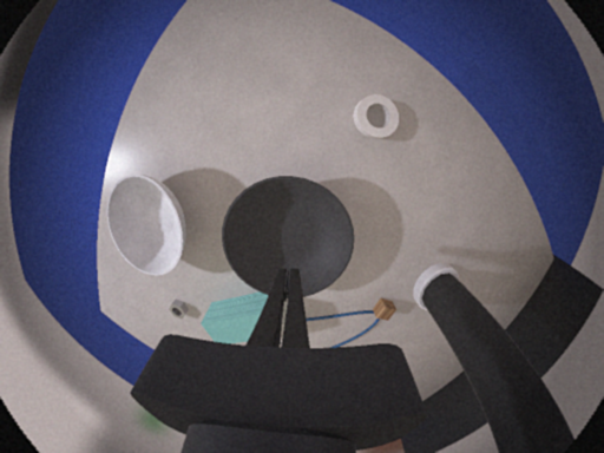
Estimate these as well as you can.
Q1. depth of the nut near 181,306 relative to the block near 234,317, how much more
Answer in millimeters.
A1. Around 48mm, I think.

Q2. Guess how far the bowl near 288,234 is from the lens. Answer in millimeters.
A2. 291mm.

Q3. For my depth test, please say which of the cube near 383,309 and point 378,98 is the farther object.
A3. The cube near 383,309 is the more distant one.

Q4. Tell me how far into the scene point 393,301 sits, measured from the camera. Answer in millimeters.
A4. Maybe 337mm.

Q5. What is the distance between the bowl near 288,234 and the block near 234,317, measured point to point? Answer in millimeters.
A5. Looks like 145mm.

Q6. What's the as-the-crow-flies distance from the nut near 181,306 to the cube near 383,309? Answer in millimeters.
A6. Close to 350mm.

